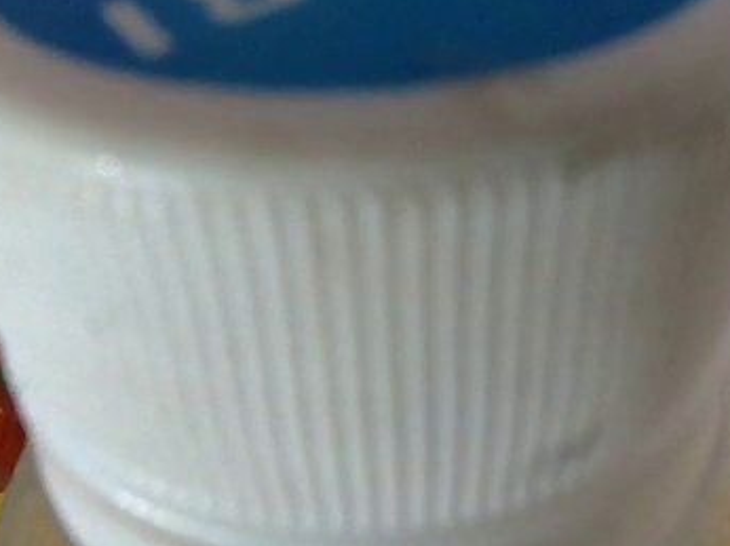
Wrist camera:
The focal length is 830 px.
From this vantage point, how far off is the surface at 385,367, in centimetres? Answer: About 5.8 centimetres.
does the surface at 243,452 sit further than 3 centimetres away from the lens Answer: Yes.
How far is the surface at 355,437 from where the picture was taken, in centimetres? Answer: About 5.9 centimetres from the camera.
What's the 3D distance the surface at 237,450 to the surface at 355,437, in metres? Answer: 0.009 metres or so.
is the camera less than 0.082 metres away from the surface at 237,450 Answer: Yes.
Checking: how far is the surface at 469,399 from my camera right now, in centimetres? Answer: The camera is 5.9 centimetres from the surface at 469,399.
